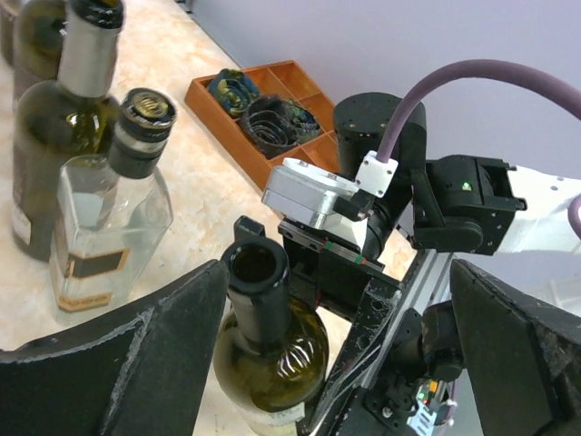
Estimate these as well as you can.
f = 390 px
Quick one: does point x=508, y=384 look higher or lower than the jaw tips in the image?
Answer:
lower
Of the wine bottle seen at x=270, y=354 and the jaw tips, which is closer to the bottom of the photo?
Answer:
the wine bottle seen at x=270, y=354
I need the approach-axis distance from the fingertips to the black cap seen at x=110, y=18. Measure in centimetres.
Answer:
15.8 cm
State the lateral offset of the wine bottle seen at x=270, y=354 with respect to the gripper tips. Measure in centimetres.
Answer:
left 3.6 cm
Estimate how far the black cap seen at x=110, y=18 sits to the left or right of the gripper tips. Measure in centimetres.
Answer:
left 13.5 cm
